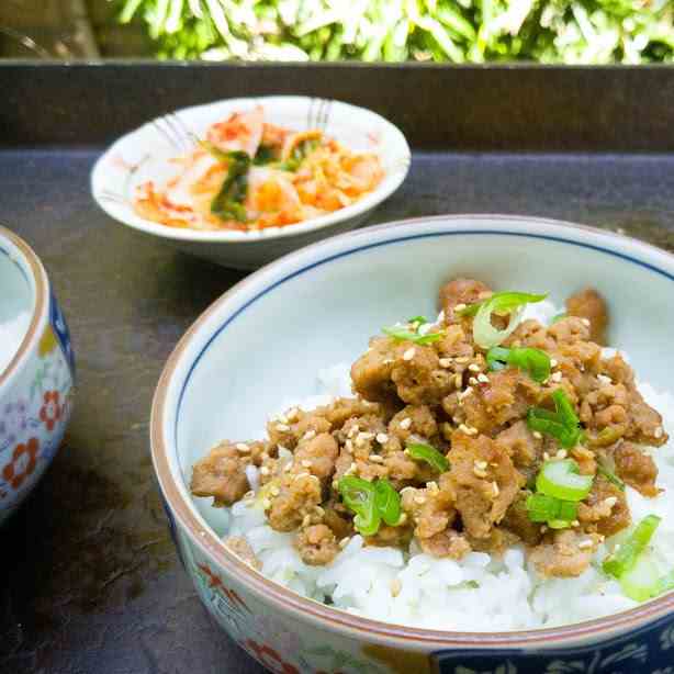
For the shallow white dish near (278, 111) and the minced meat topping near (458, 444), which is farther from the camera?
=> The shallow white dish
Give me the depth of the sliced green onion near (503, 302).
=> 0.295 meters
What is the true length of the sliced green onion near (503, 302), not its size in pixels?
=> 0.022 meters
